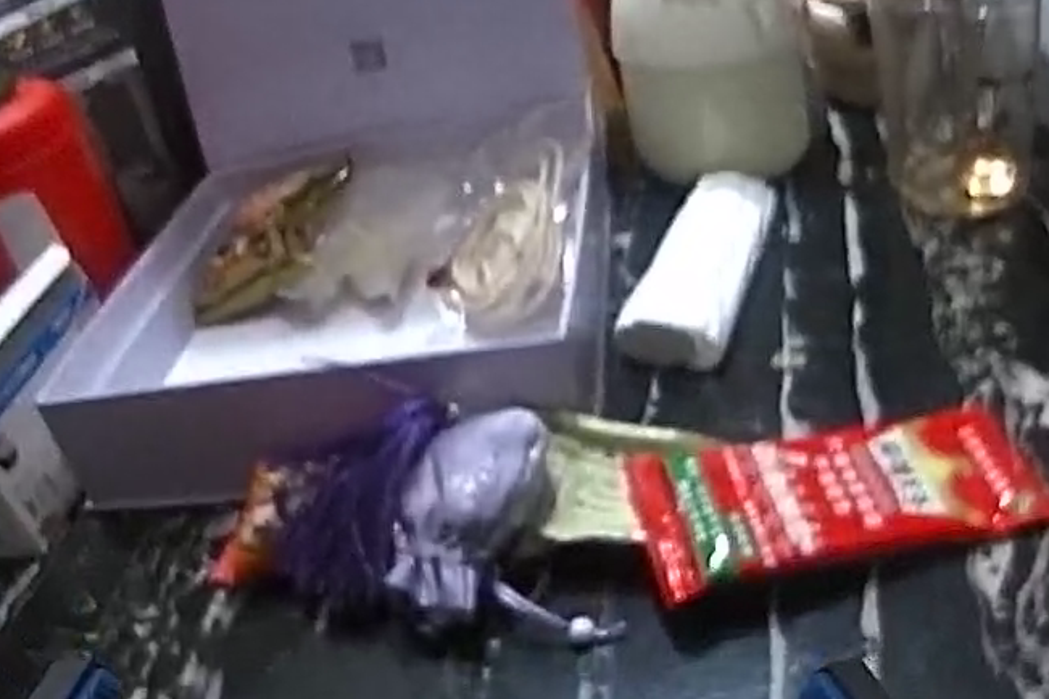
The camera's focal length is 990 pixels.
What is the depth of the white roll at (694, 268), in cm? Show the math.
Physical size ≈ 4.3 cm
Opposite edges: (655, 254), (748, 289)
Apparent size = √((748 − 655)² + (289 − 254)²) = 99 px
Depth = focal length × physical size / apparent size = 990 × 4.3 / 99 = 43.0 cm
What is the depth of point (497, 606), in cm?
31.3
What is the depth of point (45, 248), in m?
0.43
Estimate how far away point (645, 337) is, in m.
0.39
